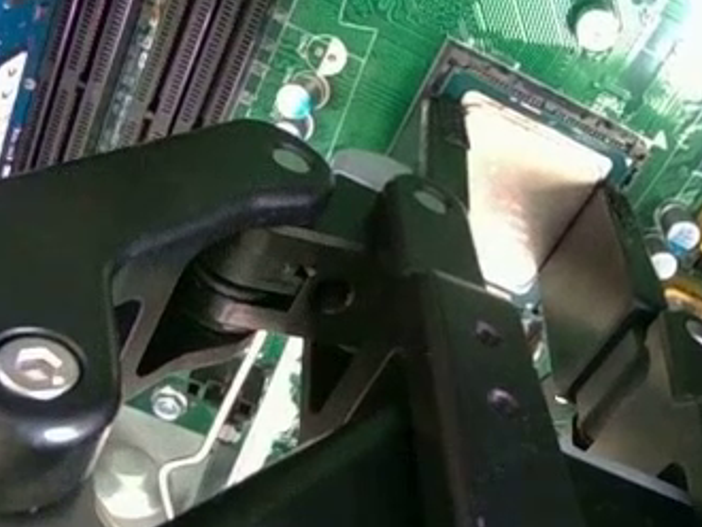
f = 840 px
> Range to the dark socket seen at (509, 73), in cm? Leave out the unit.
14.7
> Now determine: the cpu seen at (522, 183) or the spot at (500, 487), which is farther from the camera?
cpu seen at (522, 183)
> What's the depth of the spot at (630, 375) in this frame, in cm? Leave out the unit.
11.9
> How far back from the lens is the spot at (673, 171), in cm? Leave out the unit.
15.3
> What's farther from the viewpoint: the spot at (598, 496) or the spot at (564, 24)?
spot at (564, 24)
